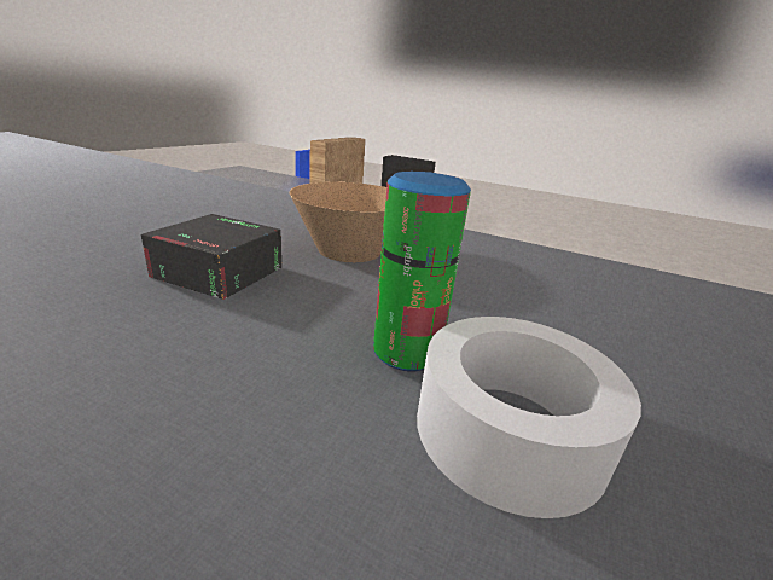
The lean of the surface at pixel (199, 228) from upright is 90°.
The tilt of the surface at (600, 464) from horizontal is 89°.
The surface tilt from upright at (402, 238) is 0°.
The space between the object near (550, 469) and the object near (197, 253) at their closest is 21 cm.
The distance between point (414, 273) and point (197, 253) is 21 cm.
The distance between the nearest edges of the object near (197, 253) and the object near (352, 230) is 3 cm.
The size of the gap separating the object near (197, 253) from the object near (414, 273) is 15 cm.
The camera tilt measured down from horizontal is 26°.
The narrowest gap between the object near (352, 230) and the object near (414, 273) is 12 cm.
